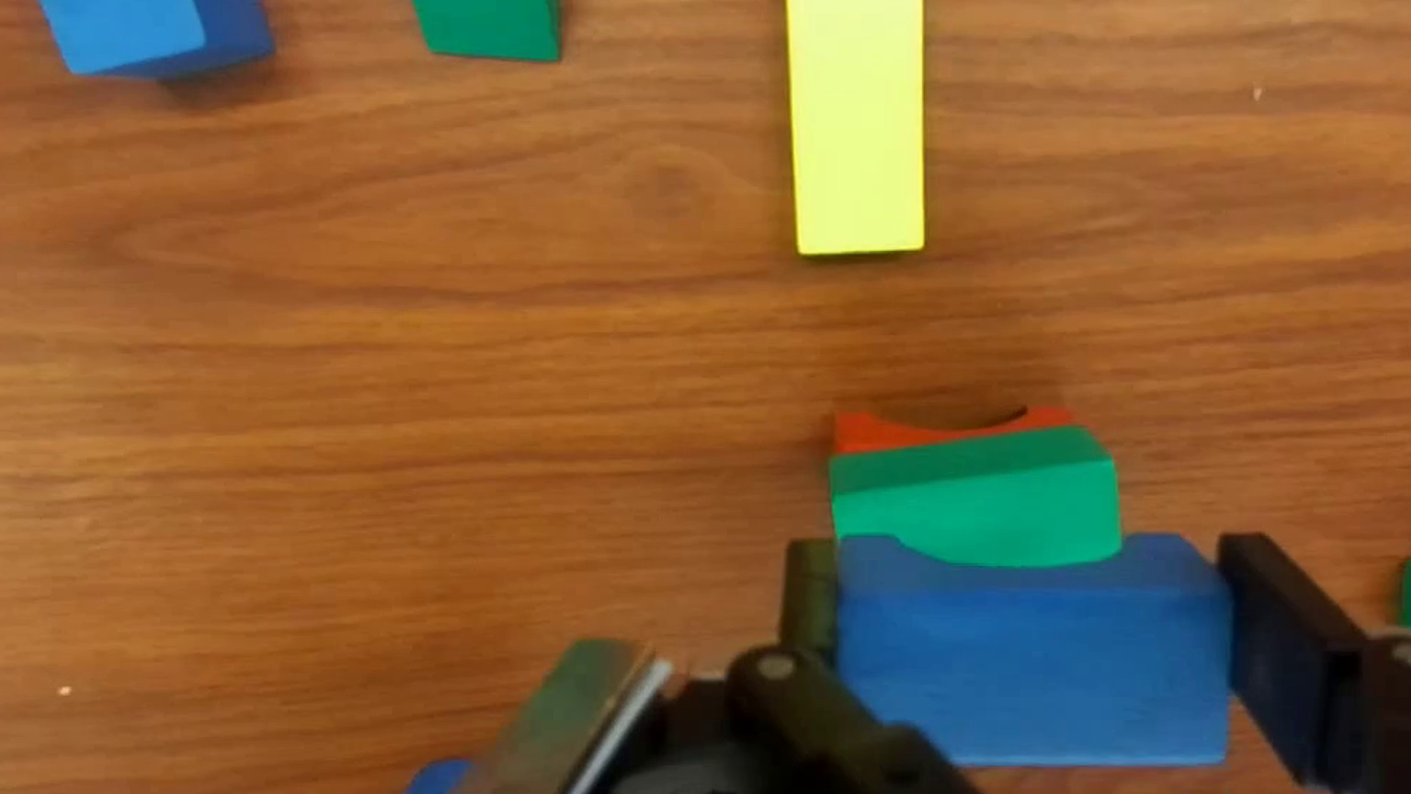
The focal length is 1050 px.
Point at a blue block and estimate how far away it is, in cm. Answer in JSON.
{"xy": [1053, 667], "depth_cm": 15.8}
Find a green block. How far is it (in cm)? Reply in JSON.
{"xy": [1004, 499], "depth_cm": 17.7}
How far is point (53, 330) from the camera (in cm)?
26.2
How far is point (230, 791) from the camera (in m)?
0.308
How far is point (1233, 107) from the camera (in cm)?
25.4
